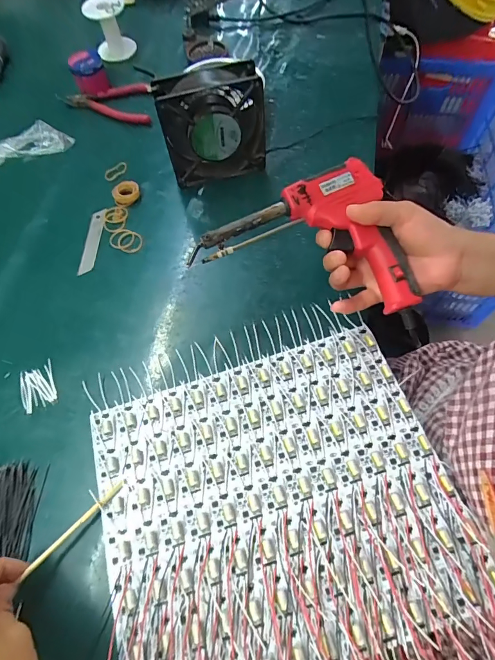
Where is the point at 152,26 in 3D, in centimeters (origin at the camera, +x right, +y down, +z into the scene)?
(-17.2, -55.1, 68.9)

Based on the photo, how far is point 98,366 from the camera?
1.298ft

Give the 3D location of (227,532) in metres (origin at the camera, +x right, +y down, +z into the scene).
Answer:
(-0.017, 0.168, 0.316)

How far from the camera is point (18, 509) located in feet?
1.106

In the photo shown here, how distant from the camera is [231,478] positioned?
0.335 m

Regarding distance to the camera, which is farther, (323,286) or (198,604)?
(323,286)

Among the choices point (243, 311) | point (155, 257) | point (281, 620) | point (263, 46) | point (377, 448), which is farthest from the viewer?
point (263, 46)

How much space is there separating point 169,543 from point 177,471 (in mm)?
56

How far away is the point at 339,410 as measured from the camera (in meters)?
0.355

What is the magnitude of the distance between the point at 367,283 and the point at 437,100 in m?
1.085

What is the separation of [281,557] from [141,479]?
13.6cm

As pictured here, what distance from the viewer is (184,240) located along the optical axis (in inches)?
18.29

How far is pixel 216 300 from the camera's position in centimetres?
42.1

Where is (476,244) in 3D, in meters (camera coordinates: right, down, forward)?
(0.204, -0.077, 0.338)

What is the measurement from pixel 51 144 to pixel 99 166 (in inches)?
3.85

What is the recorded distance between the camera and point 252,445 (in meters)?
0.346

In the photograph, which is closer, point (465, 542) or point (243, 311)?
point (465, 542)

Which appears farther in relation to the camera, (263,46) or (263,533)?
(263,46)

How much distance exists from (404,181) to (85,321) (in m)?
1.269

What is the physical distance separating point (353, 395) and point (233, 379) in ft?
0.383

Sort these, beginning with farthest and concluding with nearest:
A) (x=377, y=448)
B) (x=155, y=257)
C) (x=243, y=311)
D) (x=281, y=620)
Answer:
(x=155, y=257), (x=243, y=311), (x=377, y=448), (x=281, y=620)

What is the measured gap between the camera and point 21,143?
21.39 inches

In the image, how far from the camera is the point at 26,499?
0.342 meters
